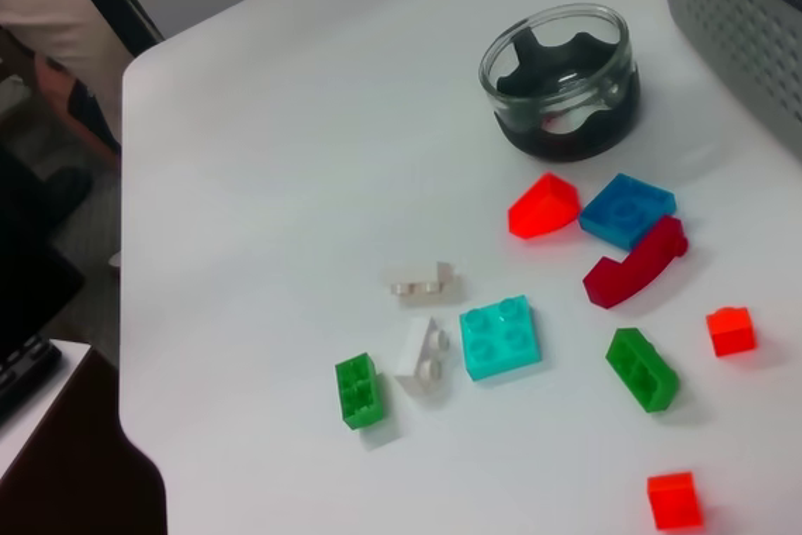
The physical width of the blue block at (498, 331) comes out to 3.2 centimetres.
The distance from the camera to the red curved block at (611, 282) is 36.5 centimetres.
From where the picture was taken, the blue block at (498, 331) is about 37.4 centimetres away.
